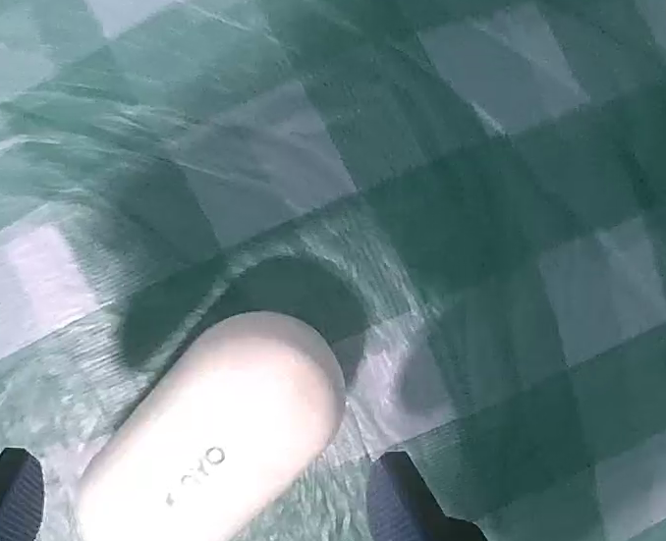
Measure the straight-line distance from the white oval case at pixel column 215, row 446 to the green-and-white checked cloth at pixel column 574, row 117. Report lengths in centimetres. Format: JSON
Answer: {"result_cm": 11.1}
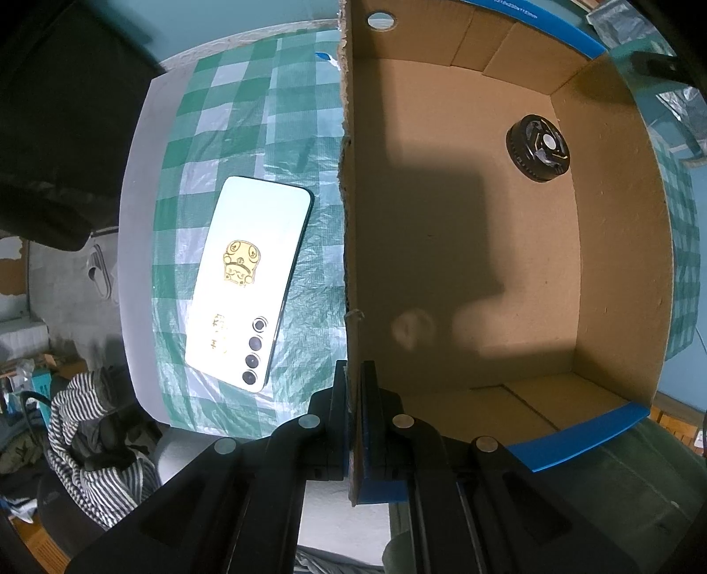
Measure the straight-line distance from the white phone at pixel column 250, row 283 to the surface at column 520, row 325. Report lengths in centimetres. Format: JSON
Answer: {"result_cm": 21.3}
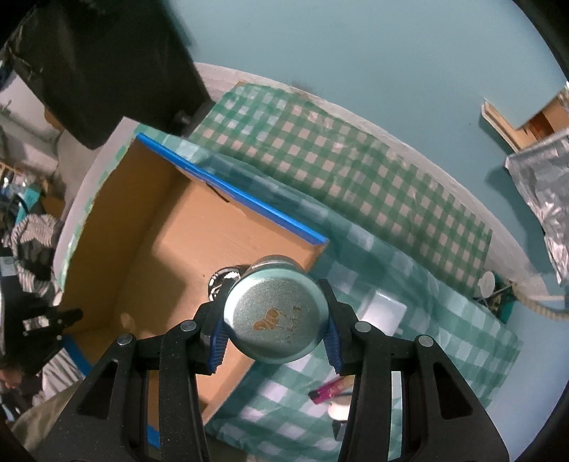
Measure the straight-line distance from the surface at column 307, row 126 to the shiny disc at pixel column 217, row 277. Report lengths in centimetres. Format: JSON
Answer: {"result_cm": 58.2}
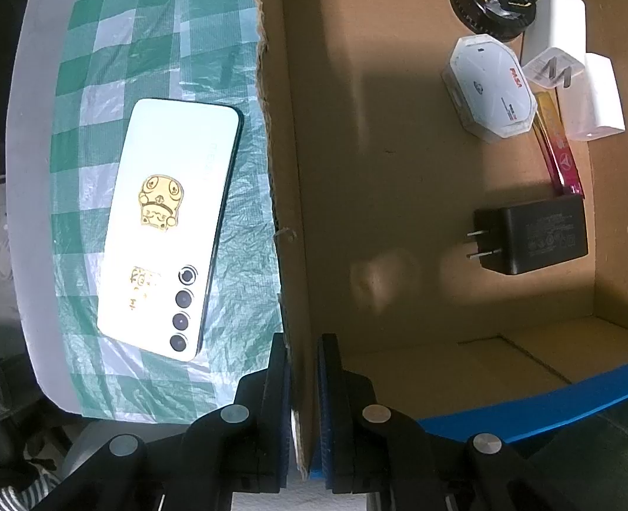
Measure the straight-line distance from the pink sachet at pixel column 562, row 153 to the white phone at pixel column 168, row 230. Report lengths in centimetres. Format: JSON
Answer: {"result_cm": 25.7}
